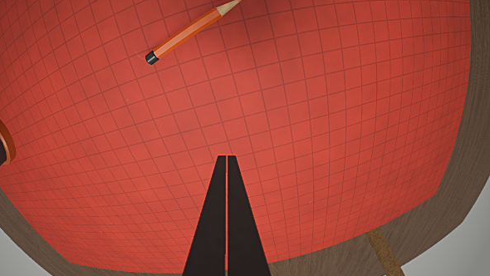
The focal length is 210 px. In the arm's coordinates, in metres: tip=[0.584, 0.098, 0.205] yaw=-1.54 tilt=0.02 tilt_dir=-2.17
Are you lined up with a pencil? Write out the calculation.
Pencil: at (189, 31)
Spot straight below the gripper: (224, 93)
Error right in the picture: about -0.030 m
Error up in the picture: about 0.061 m
Picture right, in the arm's axes = (cos(yaw), sin(yaw)) = (cos(-1.54), sin(-1.54)) = (0.031, -1.000)
Picture up, in the arm's axes = (-sin(yaw), cos(yaw)) = (1.000, 0.031)
Move = error right * picture right + error up * picture up = -0.030 * (0.031, -1.000) + 0.061 * (1.000, 0.031) = (0.060, 0.032) m
Goal = tip + move = (0.584, 0.098) + (0.060, 0.032) = (0.644, 0.130) m
Length of the move = sqrt(0.060^2 + 0.032^2) = 0.068 m
Lined up (within 0.02 m)? 0.068 >= 0.02, so no
